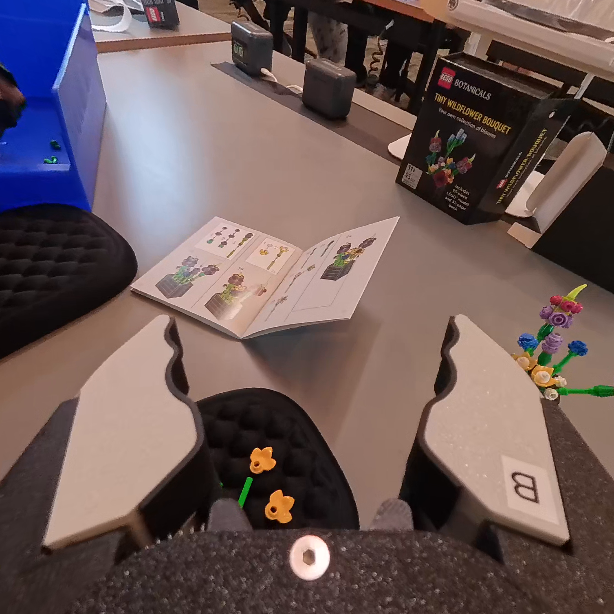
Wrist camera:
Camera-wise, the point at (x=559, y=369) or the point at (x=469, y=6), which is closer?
The point at (x=559, y=369)
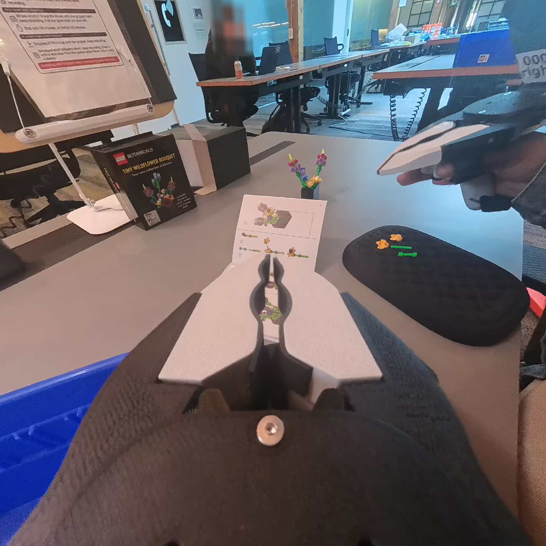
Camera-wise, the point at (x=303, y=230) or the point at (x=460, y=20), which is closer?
The point at (x=303, y=230)
